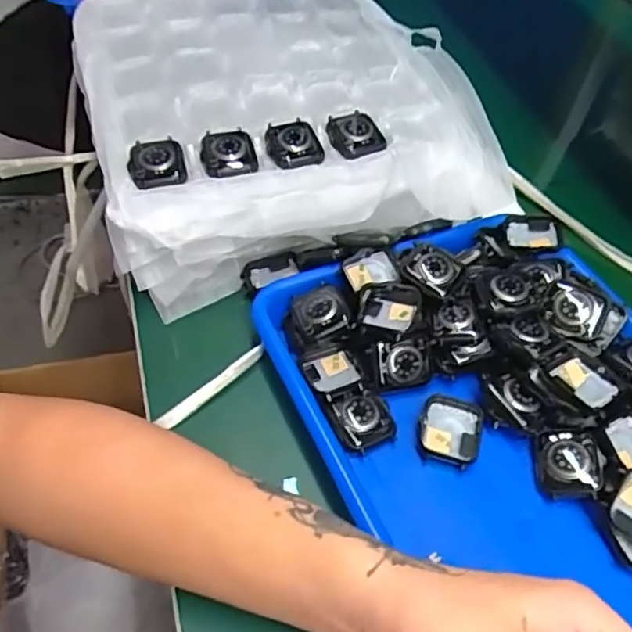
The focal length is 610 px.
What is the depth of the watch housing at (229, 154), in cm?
45.3
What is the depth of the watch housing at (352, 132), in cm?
47.4
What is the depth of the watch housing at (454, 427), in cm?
38.4
